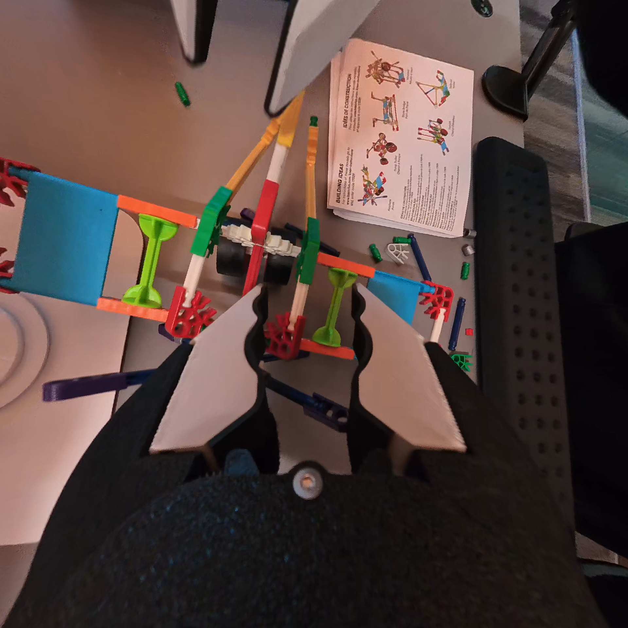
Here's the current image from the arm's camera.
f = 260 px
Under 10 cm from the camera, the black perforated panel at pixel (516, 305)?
no
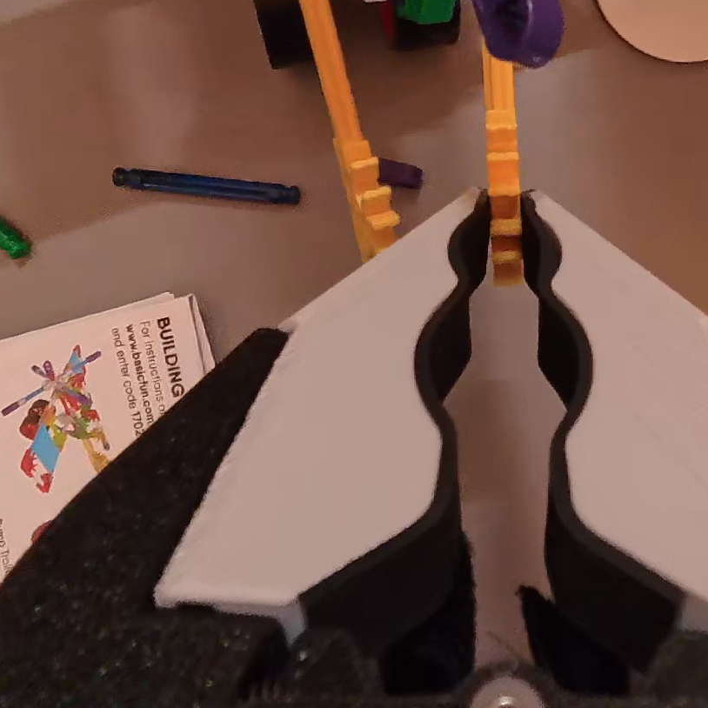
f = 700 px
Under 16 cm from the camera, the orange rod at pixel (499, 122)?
yes
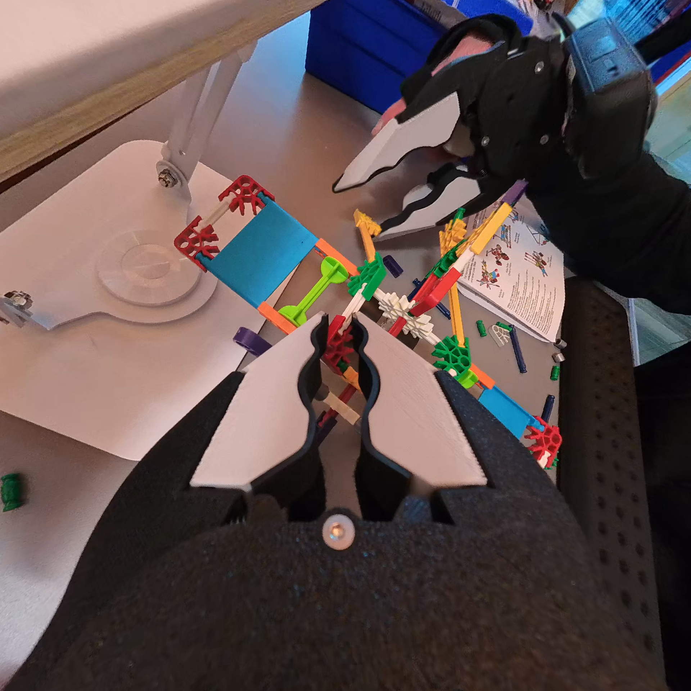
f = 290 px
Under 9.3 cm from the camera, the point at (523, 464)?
yes
